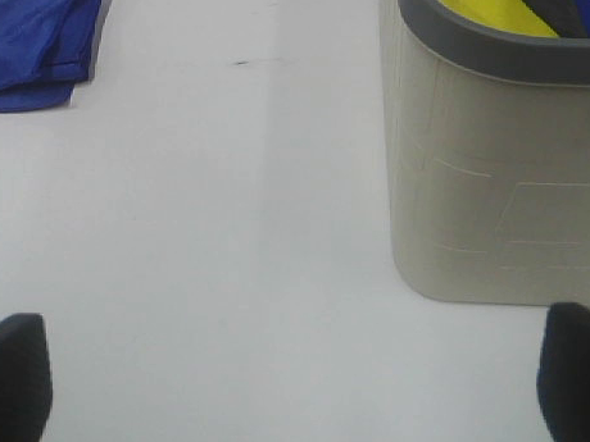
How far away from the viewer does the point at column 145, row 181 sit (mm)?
~466 millimetres
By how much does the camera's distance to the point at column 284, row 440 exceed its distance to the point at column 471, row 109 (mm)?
~96 millimetres
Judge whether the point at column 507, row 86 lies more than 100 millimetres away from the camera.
yes
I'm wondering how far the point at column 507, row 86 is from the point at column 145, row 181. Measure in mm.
~293 millimetres
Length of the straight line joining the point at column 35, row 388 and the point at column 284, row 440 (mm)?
~260 millimetres
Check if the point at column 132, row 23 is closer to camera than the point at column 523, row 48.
no
